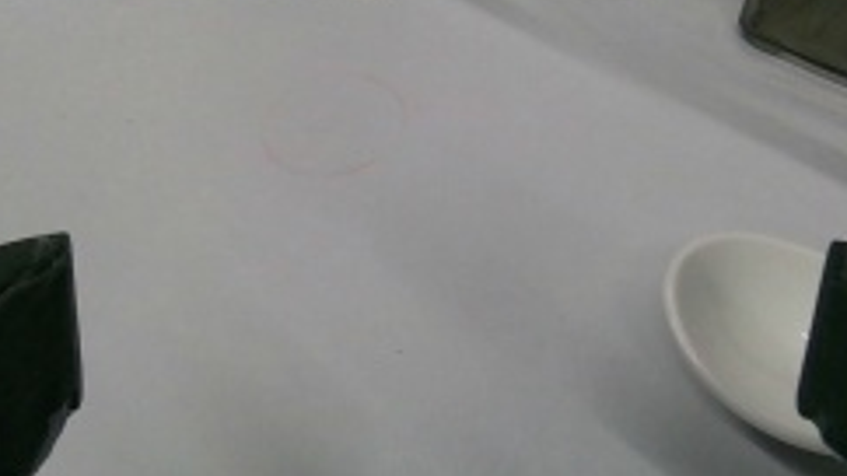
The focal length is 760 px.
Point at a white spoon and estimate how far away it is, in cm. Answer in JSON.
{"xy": [747, 334], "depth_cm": 14.5}
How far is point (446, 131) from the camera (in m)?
0.198
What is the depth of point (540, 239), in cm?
17.2
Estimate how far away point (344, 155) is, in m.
0.198
